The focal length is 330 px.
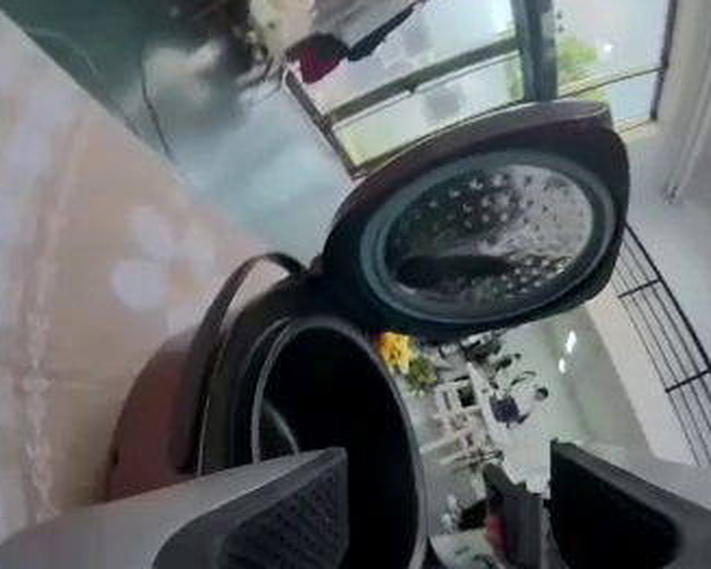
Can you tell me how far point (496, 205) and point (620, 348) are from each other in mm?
4657

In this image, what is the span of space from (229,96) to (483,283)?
93.81 inches

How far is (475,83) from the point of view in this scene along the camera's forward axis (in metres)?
3.028

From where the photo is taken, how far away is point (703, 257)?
10.253 ft

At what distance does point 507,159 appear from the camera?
0.196 metres

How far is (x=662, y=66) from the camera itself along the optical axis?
8.224ft

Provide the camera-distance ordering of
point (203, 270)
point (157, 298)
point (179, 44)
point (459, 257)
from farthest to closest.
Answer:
point (179, 44) → point (203, 270) → point (157, 298) → point (459, 257)

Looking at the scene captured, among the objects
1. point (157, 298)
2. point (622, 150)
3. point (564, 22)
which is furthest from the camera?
point (564, 22)

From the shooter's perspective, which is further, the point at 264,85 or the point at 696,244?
the point at 696,244

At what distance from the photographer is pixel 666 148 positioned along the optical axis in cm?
325.6

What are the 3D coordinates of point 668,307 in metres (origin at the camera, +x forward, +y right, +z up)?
(3.211, 4.222, -0.317)

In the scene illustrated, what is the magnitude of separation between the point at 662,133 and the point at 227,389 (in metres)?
5.519

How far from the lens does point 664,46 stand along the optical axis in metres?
2.310

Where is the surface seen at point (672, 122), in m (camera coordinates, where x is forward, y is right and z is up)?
(2.877, 4.137, 2.326)

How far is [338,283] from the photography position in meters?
0.307

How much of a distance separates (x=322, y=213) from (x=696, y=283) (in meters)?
5.079

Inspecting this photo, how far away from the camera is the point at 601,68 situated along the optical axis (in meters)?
2.715

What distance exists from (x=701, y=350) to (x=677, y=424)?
3.472 feet

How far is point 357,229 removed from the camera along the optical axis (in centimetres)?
25.3

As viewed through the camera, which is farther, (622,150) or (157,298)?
(157,298)

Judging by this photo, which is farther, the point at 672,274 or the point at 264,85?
the point at 672,274

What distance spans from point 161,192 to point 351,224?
0.303 m

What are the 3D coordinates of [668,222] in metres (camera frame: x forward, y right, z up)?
(3.600, 4.761, 1.029)
